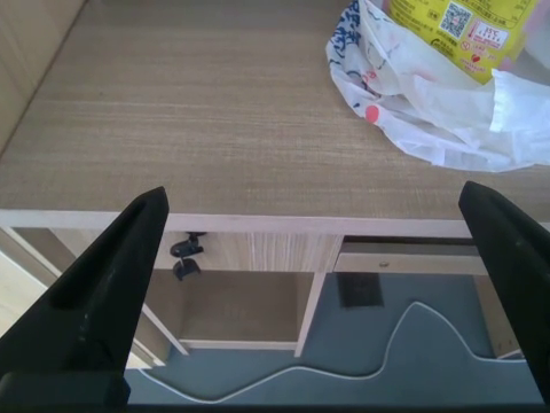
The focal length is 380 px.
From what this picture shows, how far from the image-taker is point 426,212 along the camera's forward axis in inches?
11.55

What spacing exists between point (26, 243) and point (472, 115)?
39.6 centimetres

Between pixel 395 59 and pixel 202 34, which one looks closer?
pixel 395 59

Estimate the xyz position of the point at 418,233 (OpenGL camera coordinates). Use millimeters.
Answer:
(118, -22, -303)

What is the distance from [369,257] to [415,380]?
2.067ft

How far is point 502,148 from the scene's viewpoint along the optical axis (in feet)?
0.93

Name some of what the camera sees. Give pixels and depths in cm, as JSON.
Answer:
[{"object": "bag", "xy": [484, 103], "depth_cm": 24.1}]

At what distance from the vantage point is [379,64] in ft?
1.08

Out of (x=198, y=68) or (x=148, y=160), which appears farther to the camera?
(x=198, y=68)

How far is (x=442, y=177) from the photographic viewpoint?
0.32 m

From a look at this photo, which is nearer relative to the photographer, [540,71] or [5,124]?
[5,124]

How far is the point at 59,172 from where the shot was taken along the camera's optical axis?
0.31m

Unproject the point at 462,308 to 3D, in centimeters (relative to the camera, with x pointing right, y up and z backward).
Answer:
(48.7, -26.4, -95.6)

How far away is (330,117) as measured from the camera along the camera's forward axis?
1.162 ft

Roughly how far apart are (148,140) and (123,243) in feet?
0.83

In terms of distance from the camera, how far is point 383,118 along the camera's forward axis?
0.33m

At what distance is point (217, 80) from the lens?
380 millimetres

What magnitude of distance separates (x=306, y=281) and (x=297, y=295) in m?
0.20
